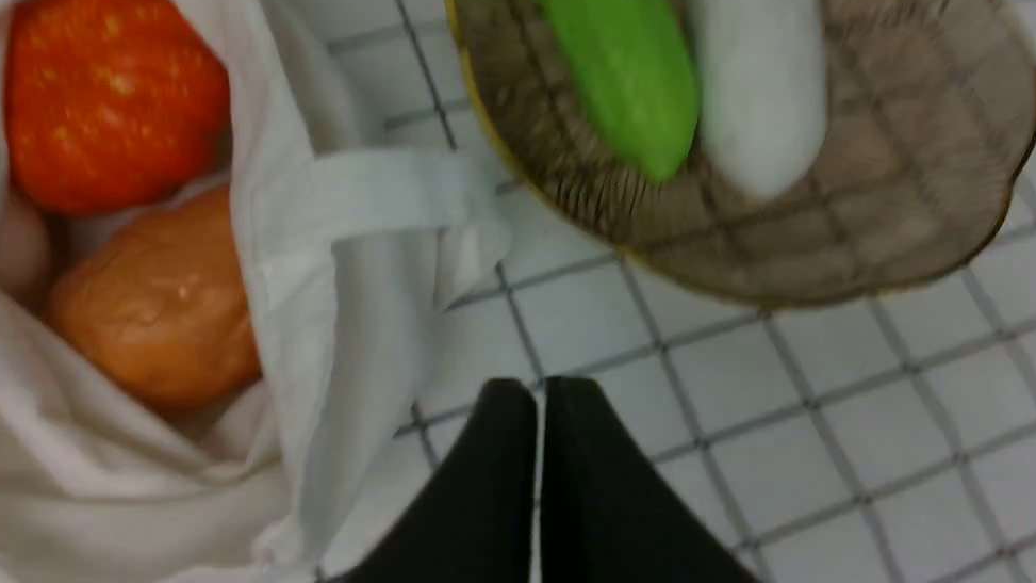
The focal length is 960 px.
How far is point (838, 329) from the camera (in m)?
0.38
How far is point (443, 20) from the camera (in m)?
0.39
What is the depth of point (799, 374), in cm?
37.3
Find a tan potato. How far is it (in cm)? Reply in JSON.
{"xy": [147, 307], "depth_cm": 27.5}
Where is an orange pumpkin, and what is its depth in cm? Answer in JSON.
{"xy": [118, 85], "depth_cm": 29.4}
